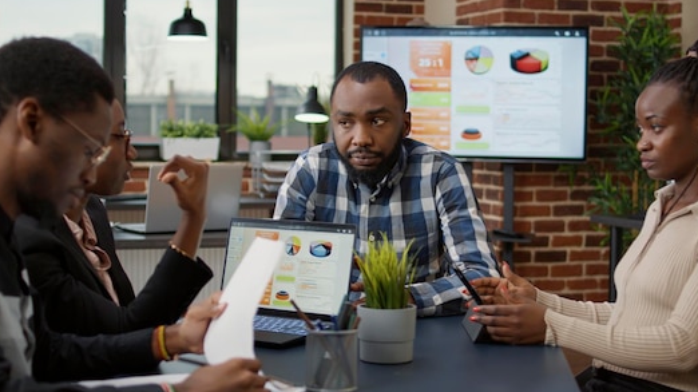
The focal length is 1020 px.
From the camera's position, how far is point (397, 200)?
272 centimetres

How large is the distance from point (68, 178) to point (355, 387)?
61 centimetres

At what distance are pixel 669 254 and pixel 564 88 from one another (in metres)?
3.67

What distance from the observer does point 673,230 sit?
2.13 meters

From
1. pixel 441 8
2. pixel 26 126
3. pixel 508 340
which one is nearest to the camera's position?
pixel 26 126

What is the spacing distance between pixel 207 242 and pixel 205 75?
9.53ft

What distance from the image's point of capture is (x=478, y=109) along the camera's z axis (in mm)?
5756

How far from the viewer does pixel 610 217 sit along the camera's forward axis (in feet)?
16.6

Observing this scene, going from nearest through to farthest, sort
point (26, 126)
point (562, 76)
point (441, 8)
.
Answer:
point (26, 126), point (562, 76), point (441, 8)

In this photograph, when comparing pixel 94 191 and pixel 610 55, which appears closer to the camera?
pixel 94 191

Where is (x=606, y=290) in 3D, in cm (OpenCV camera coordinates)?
(154, 57, 612)

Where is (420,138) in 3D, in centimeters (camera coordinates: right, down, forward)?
(41, -33, 583)

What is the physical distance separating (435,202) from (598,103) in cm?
341

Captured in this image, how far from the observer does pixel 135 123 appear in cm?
702

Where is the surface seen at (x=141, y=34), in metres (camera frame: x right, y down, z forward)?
(-1.41, -1.09, 6.94)

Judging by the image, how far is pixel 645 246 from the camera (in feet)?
7.30

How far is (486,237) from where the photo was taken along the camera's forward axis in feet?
8.63

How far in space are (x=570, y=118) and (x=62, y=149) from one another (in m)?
4.56

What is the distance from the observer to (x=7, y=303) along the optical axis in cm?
142

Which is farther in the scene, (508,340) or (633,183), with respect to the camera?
(633,183)

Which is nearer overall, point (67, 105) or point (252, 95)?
point (67, 105)

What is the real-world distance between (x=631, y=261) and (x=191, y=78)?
17.2ft

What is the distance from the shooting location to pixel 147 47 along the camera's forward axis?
6973mm
